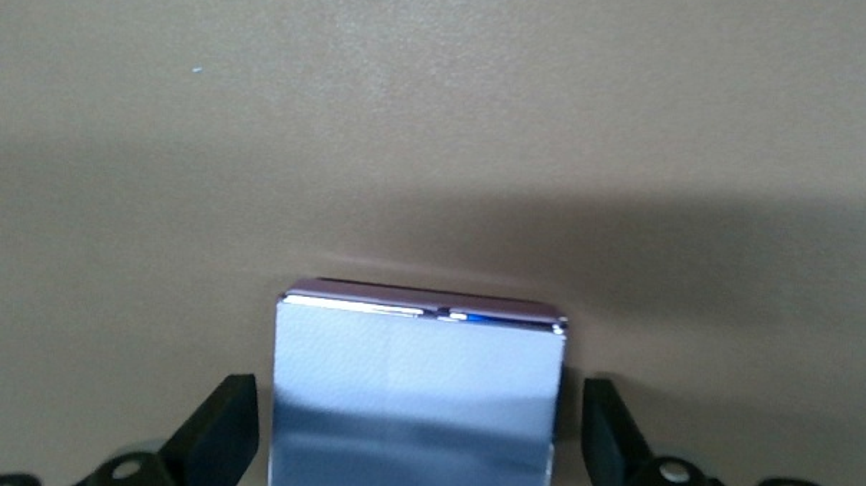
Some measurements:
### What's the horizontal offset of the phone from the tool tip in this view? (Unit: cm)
0.1 to the left

